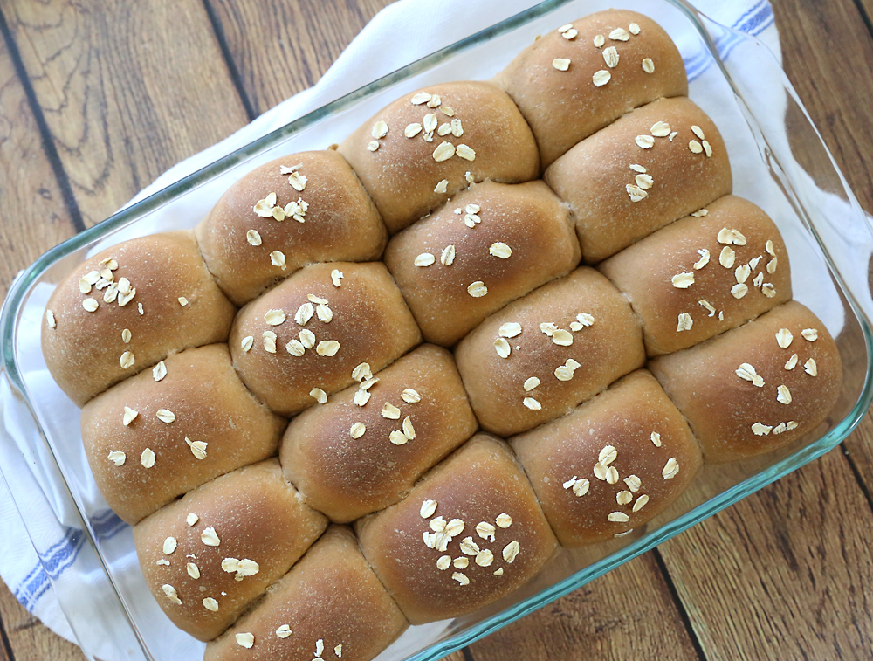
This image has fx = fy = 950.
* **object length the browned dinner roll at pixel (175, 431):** 7 centimeters
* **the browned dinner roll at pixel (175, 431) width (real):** 5 centimeters
